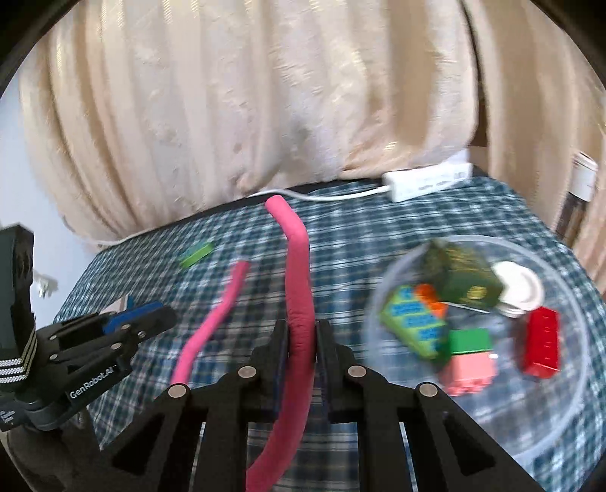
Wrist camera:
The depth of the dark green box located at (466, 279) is 148 millimetres.
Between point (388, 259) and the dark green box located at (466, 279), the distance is 116 millimetres.
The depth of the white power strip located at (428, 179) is 332 millimetres.
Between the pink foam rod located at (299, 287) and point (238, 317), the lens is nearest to the pink foam rod located at (299, 287).
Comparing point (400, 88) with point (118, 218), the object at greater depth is point (118, 218).
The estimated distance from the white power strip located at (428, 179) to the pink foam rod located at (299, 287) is 330 millimetres.
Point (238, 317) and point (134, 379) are 164 millimetres apart.
